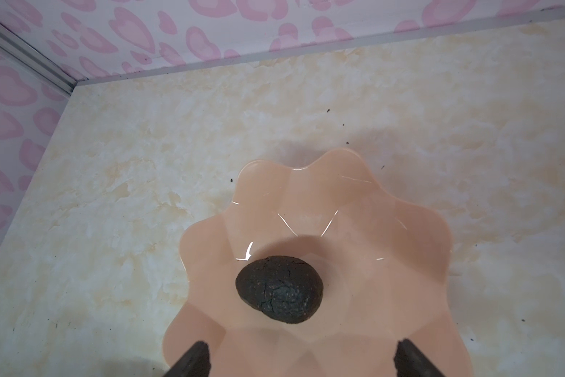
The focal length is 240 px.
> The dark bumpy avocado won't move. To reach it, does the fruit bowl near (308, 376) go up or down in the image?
up
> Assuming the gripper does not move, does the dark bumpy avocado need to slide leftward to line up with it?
no
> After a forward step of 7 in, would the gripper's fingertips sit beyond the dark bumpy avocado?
yes
